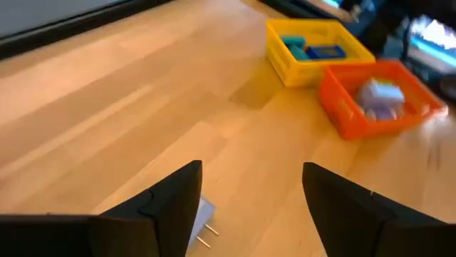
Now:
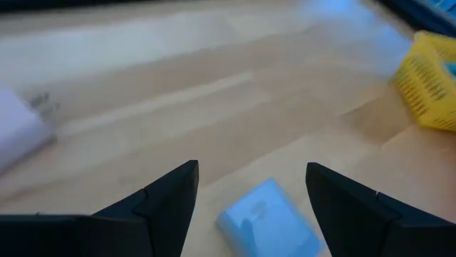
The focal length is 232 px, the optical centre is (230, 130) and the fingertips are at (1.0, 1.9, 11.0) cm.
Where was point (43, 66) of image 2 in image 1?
out of view
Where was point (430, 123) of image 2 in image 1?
[290, 84]
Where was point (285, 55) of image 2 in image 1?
[178, 61]
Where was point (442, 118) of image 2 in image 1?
[295, 79]
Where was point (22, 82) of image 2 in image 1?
out of view
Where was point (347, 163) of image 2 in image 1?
[236, 131]
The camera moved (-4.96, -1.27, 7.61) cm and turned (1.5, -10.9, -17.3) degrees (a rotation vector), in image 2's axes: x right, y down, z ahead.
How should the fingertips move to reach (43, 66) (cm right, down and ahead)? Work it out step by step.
In image 1: out of view, so can't triangulate
Estimated depth ≈ 20.2 cm
Right of the camera ≈ -16.6 cm
Down from the camera ≈ -5.7 cm
Offset = (right, down, depth) - fingertips = (-16.6, -5.7, 20.2) - (1.0, 1.9, 11.0) = (-17.6, -7.6, 9.2) cm
Between the fingers? no
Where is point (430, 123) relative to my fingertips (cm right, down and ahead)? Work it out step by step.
In image 1: (290, 84)
Lens distortion: small
With the camera's turn undone = (290, 84) rotated by (-1.5, 10.9, 17.3) degrees = (350, 115)
Parallax in x = 350 - 430 = -80 px
Pixels from centre = 350 - 230 = 120 px
Depth = (focal length × move right - pixels from centre × move ahead) / parallax = (232 × (-4.96) - 120 × 7.61) / (-80) = (-1150.72 - 913.2) / (-80) = -2063.92 / (-80) = 25.8 cm
Right of the camera ≈ 22.7 cm
Down from the camera ≈ -0.9 cm
Offset = (right, down, depth) - fingertips = (22.7, -0.9, 25.8) - (1.0, 1.9, 11.0) = (21.7, -2.8, 14.8) cm
Between the fingers? no
